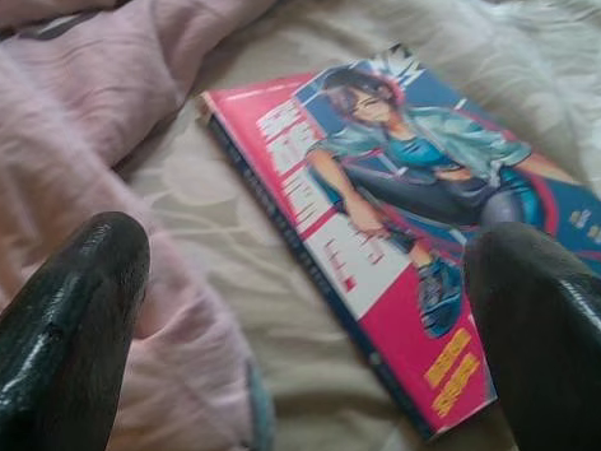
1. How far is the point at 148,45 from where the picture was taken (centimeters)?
Roughly 27.8 centimeters.
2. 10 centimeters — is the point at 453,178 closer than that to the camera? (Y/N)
N
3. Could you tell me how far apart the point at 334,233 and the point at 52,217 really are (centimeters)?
Just about 12.1 centimeters.
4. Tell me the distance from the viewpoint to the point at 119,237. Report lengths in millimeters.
It's roughly 89 millimeters from the lens.
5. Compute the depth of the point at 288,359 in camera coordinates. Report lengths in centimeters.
Its depth is about 20.0 centimeters.
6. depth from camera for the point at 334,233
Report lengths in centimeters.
23.4 centimeters.
